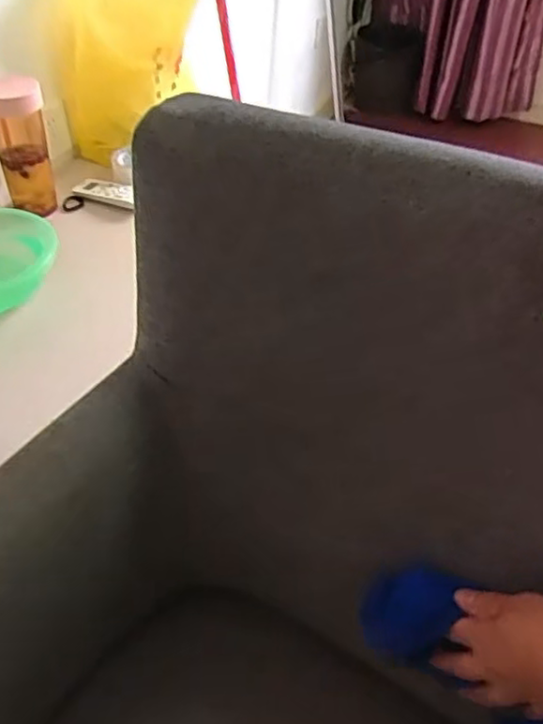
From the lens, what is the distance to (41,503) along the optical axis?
44.9 centimetres

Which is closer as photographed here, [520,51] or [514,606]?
[514,606]

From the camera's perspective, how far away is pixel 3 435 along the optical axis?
0.723 meters

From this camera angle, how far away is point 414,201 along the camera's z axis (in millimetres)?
376

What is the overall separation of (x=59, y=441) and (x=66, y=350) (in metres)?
0.390

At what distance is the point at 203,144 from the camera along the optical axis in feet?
1.316

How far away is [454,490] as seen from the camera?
456 mm

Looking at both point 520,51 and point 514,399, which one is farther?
point 520,51

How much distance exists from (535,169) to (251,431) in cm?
26.9

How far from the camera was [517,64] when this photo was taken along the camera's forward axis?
7.927 ft

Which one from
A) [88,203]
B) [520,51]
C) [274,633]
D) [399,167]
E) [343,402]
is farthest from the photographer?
[520,51]

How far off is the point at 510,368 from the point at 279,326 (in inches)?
5.95

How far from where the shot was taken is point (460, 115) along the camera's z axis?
2507 millimetres

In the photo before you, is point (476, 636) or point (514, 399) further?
point (476, 636)

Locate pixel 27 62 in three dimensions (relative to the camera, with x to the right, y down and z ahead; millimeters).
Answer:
(-381, -469, 1032)

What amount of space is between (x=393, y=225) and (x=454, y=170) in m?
0.045

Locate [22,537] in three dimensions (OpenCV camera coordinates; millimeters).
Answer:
(-162, 114, 435)

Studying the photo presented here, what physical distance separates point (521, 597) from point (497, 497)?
65mm

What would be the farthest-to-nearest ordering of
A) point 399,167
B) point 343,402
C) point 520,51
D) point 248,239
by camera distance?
point 520,51 > point 343,402 > point 248,239 > point 399,167

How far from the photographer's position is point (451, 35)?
2306 millimetres

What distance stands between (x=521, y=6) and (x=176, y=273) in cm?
234.3

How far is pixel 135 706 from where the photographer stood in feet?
1.905

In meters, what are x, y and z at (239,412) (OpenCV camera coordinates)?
(-0.024, 0.038, 0.504)
